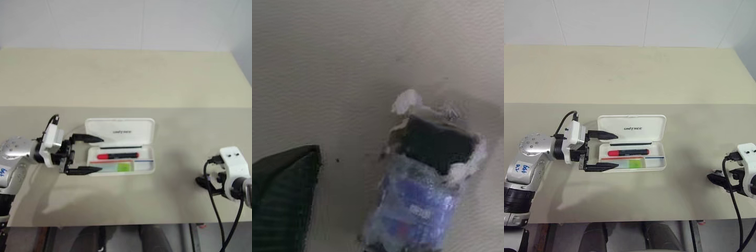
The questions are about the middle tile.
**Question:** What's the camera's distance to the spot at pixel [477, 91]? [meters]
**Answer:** 0.102 m from the camera.

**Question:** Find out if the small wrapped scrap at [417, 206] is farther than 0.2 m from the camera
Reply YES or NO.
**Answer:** NO

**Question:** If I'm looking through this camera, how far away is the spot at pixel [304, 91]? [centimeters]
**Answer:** 10.6 cm, roughly.

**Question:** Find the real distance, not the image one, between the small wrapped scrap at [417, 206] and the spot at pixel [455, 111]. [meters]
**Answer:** Estimated: 0.027 m.

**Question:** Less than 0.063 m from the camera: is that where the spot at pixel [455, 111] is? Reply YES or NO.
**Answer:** NO

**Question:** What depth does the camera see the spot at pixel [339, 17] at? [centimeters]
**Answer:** 10.4 cm or so.

